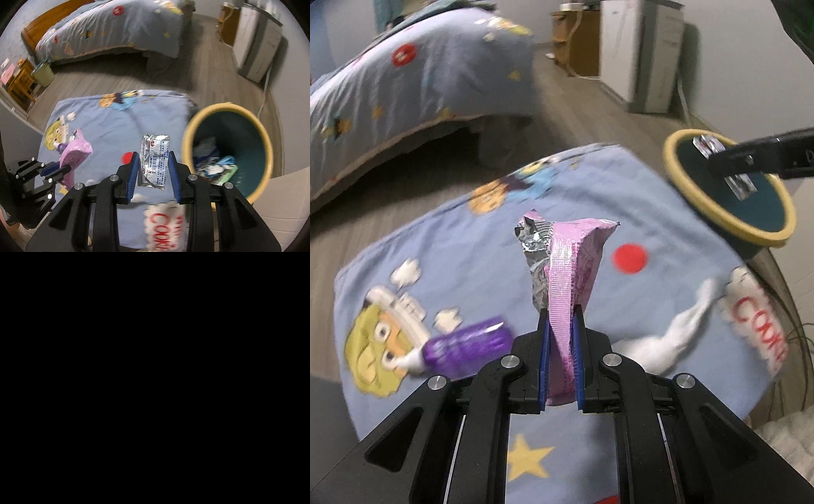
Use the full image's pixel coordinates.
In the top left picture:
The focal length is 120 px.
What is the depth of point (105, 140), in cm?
29.5
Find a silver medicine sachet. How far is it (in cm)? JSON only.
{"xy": [154, 160], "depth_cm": 12.6}
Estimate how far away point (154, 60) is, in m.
0.640
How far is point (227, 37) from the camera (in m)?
0.869
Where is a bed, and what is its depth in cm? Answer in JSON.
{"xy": [116, 31], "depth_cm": 50.5}
